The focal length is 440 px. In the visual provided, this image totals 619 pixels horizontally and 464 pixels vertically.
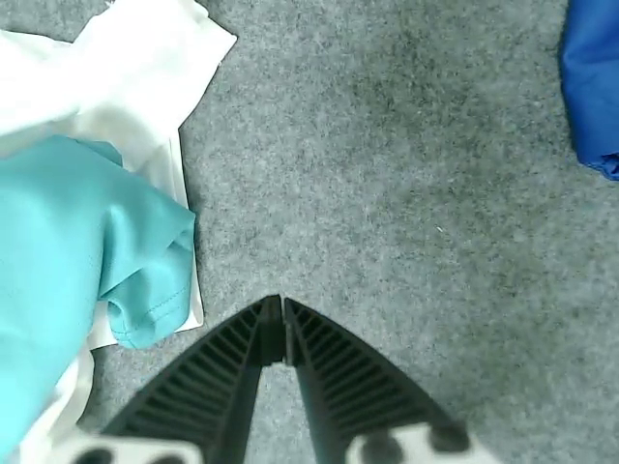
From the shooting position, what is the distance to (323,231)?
0.246m

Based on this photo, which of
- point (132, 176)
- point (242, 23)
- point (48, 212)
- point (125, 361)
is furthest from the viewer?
point (125, 361)

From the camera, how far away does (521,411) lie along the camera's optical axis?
0.255m

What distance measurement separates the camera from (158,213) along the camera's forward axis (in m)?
0.215

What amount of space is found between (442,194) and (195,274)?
0.146 meters

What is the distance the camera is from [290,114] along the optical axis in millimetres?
238

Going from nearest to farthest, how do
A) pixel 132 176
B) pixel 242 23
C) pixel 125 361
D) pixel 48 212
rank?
pixel 48 212
pixel 132 176
pixel 242 23
pixel 125 361

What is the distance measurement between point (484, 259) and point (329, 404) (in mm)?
183

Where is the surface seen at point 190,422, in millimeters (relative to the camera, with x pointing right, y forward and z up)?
(-22, 83, -36)

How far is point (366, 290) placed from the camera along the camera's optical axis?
0.819 feet

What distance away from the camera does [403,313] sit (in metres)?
0.250

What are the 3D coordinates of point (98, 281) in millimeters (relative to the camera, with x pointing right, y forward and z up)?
(-96, 201, -23)

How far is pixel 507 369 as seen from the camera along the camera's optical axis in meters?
0.252

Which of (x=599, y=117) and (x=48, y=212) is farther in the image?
(x=599, y=117)

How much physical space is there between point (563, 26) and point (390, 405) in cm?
22.7

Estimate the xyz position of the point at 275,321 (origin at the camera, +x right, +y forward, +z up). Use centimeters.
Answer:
(-0.9, 12.1, -2.5)

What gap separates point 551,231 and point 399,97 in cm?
11.1

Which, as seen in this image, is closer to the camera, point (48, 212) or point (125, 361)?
point (48, 212)

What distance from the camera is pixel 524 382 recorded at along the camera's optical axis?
9.94 inches

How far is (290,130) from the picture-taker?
0.785ft

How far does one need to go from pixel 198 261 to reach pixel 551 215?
7.79 inches

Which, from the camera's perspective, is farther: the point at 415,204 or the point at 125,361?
the point at 125,361

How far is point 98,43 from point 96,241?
9.1cm
